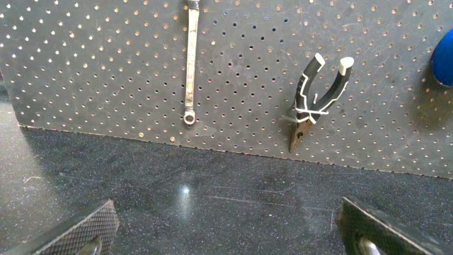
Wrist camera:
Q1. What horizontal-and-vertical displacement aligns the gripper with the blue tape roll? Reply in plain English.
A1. 0.27 m right and 0.03 m up should do it.

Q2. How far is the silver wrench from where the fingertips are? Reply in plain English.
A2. Around 0.26 m, I'd say.

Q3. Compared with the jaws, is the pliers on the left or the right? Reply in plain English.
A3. Hmm, right.

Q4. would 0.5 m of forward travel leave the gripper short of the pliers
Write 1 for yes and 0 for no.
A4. 0

